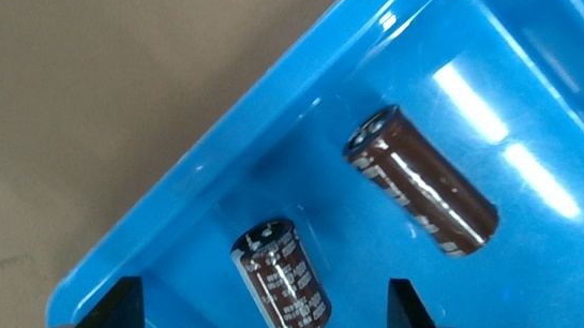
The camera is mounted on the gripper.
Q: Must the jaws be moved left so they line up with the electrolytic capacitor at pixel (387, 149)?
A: No.
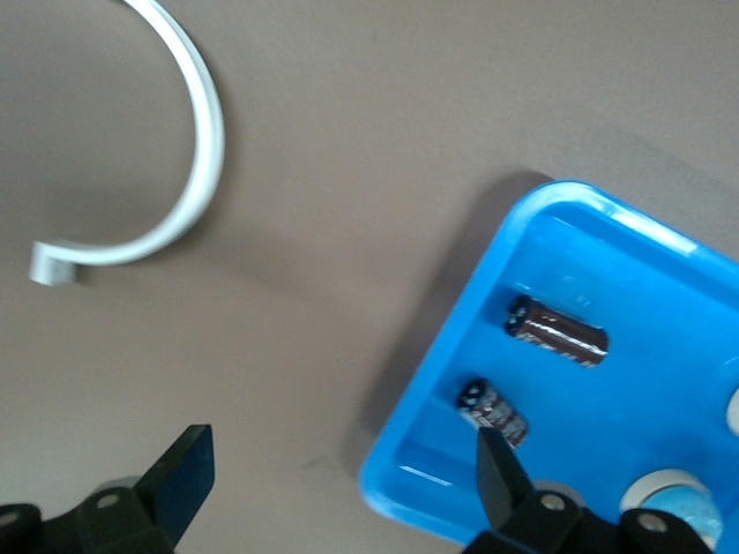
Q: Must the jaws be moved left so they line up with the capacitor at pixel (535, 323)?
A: No.
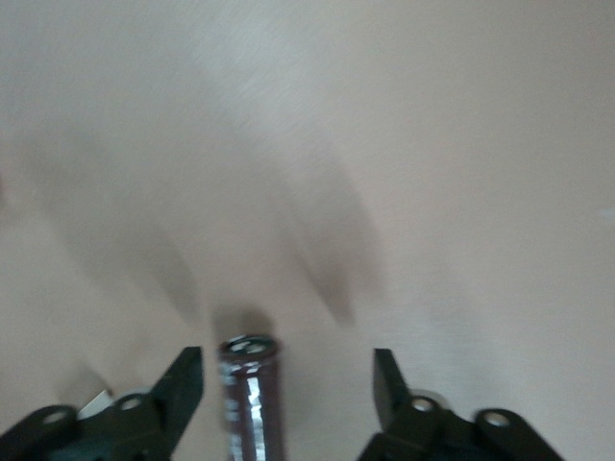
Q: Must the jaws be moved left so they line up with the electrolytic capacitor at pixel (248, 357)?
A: Yes.
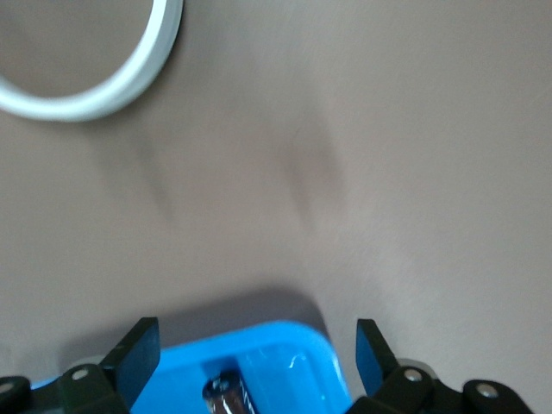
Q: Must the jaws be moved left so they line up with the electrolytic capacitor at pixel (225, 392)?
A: Yes.
